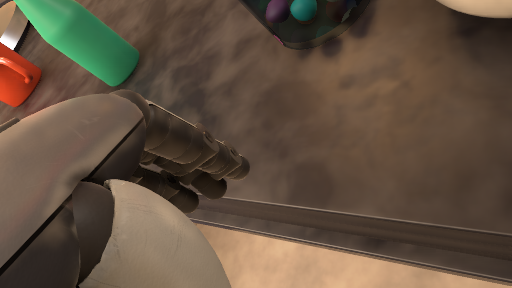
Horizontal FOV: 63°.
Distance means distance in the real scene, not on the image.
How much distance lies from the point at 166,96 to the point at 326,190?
0.822 ft

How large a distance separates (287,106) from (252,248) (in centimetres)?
101.8

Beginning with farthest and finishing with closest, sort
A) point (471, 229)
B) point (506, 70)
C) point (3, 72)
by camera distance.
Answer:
point (3, 72) > point (506, 70) > point (471, 229)

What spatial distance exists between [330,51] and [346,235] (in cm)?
14.7

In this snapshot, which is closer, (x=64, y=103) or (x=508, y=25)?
(x=64, y=103)

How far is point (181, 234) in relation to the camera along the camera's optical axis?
0.080 metres

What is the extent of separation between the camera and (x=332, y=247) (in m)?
0.311

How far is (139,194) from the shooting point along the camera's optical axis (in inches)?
3.12

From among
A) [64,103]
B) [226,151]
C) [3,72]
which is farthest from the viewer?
[3,72]

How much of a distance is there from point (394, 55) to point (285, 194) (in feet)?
0.415

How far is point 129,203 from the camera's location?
0.250 ft

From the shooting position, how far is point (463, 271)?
0.252 metres

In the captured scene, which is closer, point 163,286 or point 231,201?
point 163,286

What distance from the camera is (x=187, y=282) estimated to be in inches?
3.10

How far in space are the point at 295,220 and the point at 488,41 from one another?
17.8 cm

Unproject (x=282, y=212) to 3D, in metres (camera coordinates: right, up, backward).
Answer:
(0.020, -0.051, -0.313)

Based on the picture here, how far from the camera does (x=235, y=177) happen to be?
0.180 metres

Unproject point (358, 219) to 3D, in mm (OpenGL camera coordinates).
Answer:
(64, -47, -264)

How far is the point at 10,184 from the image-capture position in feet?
0.209

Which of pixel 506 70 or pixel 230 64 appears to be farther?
pixel 230 64

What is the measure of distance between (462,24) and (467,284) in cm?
79.9

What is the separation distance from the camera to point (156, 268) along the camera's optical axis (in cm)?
7.5

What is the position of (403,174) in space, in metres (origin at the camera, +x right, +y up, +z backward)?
(0.089, -0.018, -0.254)
